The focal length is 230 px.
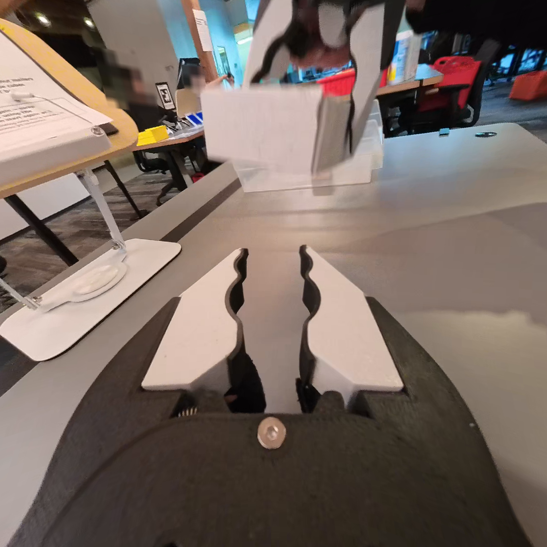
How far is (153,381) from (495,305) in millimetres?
256

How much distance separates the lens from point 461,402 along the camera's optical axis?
0.191ft

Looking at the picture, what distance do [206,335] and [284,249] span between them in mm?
253

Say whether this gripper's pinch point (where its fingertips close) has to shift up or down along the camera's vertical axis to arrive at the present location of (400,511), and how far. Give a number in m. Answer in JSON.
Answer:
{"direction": "down", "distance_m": 0.056}

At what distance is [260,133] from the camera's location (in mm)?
181

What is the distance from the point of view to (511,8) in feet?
0.73

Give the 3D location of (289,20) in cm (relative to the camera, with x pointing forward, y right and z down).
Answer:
(19.8, 1.4, -21.9)

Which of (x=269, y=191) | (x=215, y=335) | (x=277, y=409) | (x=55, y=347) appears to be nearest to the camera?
(x=215, y=335)

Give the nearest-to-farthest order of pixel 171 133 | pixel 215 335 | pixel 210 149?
pixel 215 335 → pixel 210 149 → pixel 171 133

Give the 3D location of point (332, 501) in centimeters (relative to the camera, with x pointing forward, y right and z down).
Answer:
(4.0, 1.0, 4.0)

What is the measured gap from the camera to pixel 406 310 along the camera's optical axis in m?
0.21

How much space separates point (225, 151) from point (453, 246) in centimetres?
26.2

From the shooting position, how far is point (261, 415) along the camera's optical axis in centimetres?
5.2

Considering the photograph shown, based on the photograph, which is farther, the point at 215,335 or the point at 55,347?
the point at 55,347

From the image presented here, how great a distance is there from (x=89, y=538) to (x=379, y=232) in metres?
0.33

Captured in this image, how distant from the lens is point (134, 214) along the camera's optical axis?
2978 mm

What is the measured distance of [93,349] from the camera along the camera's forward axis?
0.819ft

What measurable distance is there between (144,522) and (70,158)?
0.35 meters

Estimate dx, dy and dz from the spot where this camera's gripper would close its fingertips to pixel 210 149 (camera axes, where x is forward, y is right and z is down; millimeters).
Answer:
(56, -58, -97)

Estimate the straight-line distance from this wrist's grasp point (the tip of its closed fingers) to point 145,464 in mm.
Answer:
122

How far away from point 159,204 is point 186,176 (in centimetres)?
63.4

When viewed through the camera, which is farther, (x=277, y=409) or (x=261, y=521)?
(x=277, y=409)

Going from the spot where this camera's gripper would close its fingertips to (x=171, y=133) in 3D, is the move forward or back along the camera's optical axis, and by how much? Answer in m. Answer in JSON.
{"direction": "forward", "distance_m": 2.310}

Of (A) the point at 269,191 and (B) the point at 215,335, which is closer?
(B) the point at 215,335

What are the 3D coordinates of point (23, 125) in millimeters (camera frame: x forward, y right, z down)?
(252, -274, -162)

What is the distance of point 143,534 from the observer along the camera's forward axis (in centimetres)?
3.7

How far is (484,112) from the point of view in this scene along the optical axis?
3070mm
